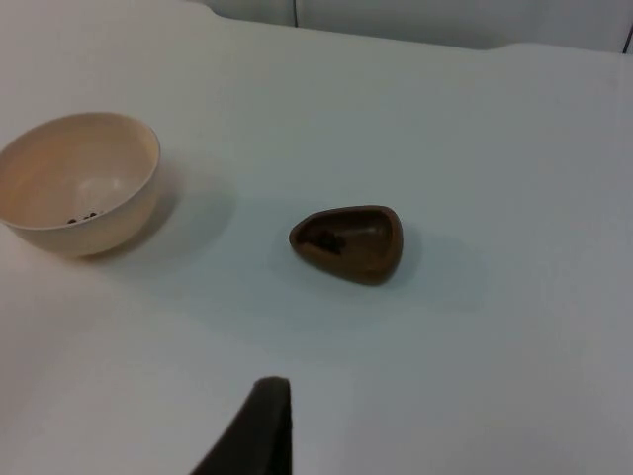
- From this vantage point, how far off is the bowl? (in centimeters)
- 56.3 cm.
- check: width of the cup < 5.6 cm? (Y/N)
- N
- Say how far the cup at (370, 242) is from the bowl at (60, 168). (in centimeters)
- Estimated: 29.6 cm.
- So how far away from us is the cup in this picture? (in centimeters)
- 50.8 cm or so.
